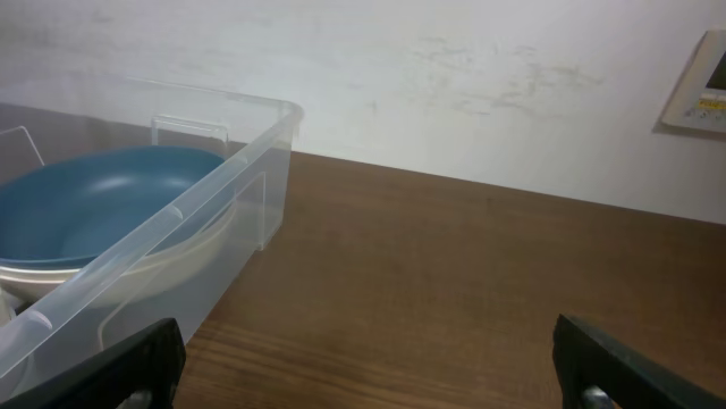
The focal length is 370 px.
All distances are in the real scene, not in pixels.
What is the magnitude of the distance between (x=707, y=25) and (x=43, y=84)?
2.512 feet

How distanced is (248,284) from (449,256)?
222 millimetres

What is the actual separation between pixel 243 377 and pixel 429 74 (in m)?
0.459

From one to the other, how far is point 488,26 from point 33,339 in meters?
0.547

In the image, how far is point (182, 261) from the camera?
9.38 inches

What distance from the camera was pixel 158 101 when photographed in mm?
412

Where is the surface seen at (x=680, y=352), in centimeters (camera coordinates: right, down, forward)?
(29.2, 13.6, 33.3)

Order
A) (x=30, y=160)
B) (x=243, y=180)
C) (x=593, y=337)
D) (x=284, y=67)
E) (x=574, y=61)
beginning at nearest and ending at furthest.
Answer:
(x=593, y=337)
(x=243, y=180)
(x=30, y=160)
(x=574, y=61)
(x=284, y=67)

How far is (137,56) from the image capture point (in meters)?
0.610

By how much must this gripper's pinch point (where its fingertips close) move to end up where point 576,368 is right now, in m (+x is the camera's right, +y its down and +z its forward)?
(0.050, 0.003, -0.011)

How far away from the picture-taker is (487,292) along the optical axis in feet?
1.236

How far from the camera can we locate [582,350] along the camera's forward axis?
0.082 meters

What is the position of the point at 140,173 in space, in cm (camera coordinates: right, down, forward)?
(-24.0, -3.3, 40.0)

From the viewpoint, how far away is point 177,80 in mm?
619

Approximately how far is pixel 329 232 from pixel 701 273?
46.3cm

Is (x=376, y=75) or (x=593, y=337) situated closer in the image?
(x=593, y=337)

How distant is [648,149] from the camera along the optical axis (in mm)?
535

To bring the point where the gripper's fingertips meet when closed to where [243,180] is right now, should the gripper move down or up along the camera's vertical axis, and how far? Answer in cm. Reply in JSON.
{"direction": "up", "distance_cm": 5.2}

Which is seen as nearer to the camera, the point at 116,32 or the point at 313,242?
the point at 313,242

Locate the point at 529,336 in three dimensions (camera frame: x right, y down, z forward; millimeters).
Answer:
(153, 120, 330)

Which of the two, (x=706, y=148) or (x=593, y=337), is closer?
(x=593, y=337)

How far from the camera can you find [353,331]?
0.313m

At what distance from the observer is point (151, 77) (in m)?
0.625

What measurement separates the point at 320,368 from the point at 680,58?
0.577 meters

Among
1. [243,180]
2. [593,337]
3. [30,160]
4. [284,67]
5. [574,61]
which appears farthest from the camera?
[284,67]

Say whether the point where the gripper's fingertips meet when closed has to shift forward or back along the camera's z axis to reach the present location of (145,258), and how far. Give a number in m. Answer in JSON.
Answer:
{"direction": "forward", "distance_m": 0.087}

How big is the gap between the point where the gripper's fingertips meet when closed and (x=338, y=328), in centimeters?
23.1
